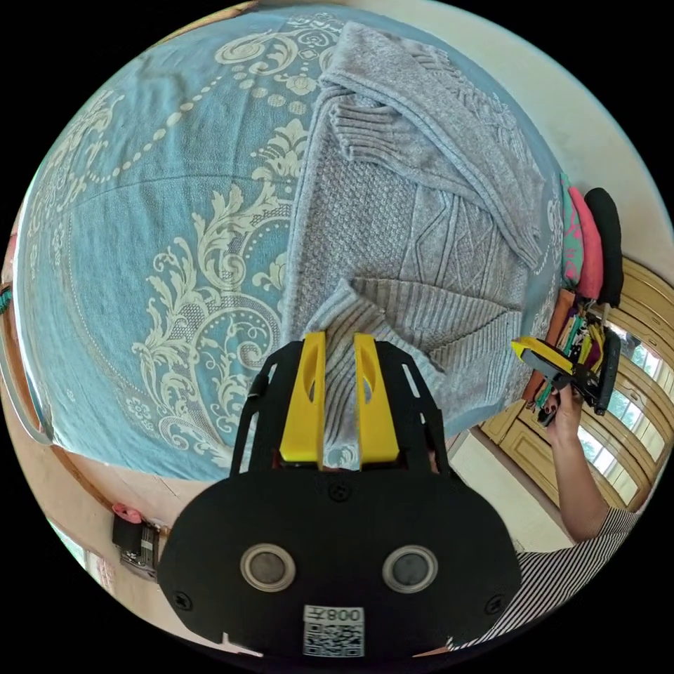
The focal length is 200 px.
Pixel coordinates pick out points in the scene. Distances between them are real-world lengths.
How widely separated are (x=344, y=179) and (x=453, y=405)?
1.525ft

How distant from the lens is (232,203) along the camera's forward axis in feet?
0.566

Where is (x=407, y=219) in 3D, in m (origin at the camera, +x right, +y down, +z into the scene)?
(0.096, -0.170, 0.231)

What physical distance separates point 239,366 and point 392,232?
27.8 cm

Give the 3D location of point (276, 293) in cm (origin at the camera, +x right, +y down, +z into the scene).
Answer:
(-7.7, -6.1, 23.4)

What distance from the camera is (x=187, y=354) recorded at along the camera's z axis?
0.724ft

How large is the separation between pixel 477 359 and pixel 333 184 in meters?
0.434

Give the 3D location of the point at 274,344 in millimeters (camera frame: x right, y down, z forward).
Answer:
(-86, 3, 258)

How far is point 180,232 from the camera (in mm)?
163

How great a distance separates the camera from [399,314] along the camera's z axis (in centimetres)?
27.5

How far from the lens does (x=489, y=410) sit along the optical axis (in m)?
0.558

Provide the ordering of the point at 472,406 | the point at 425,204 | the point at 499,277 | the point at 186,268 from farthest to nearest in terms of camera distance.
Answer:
the point at 472,406
the point at 499,277
the point at 425,204
the point at 186,268

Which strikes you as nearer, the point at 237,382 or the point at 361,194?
the point at 361,194

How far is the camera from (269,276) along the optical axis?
0.732 ft

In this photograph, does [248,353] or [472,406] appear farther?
[472,406]

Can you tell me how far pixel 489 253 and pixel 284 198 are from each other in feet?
1.236

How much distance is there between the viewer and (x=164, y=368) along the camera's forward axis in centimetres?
21.5

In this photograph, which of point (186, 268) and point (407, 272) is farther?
point (407, 272)

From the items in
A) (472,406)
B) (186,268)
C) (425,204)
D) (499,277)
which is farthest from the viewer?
(472,406)

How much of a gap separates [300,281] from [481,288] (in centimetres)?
34.9

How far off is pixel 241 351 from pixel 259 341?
28mm

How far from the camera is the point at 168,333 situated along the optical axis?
20.2 cm

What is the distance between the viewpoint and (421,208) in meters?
0.229
